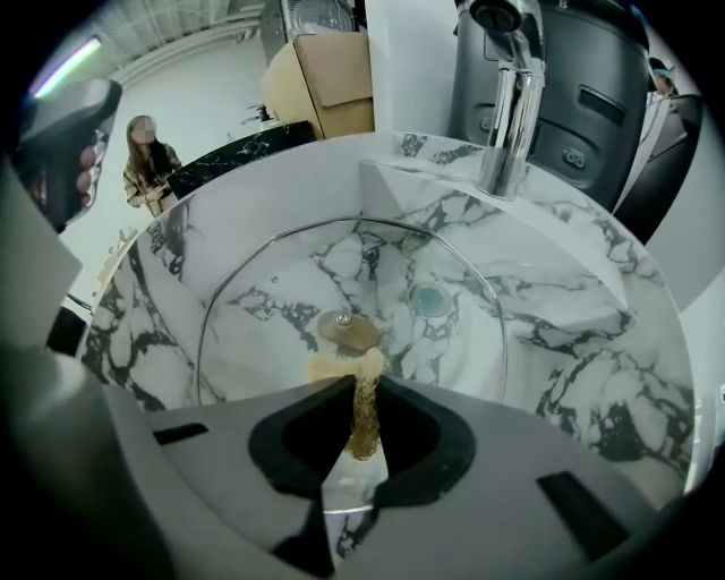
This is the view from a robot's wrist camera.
Q: What's the range from the camera to pixel (326, 156) in millimeters? Answer in JSON.
A: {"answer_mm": 200}
Q: Is pixel (301, 207) located more distant from the camera compared to pixel (518, 287)? Answer in JSON.
A: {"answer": true}
Q: How far does pixel (454, 341) lie from the point of view of this shot in millimeters? Answer in JSON.
A: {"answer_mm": 184}
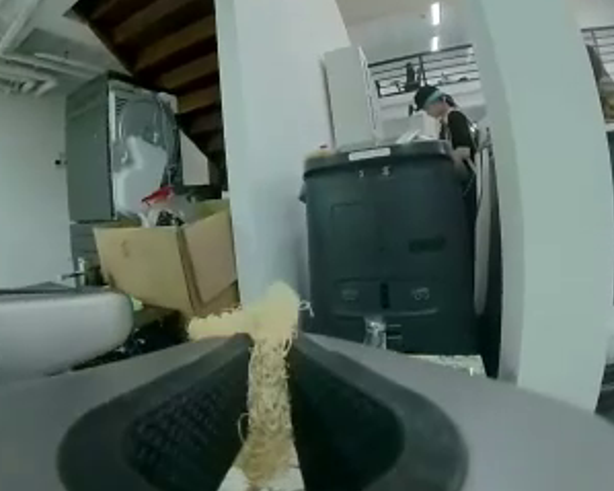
Q: What's the range from the camera to pixel (290, 87) in millimeters? Answer in JSON.
A: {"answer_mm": 1396}
Q: Is pixel (130, 183) located more distant from the camera compared to pixel (187, 303)? Answer in JSON.
A: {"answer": true}
Q: How far does pixel (15, 97) lie from the point of view of this shot in millimeters? Answer in JSON.
A: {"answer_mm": 2047}
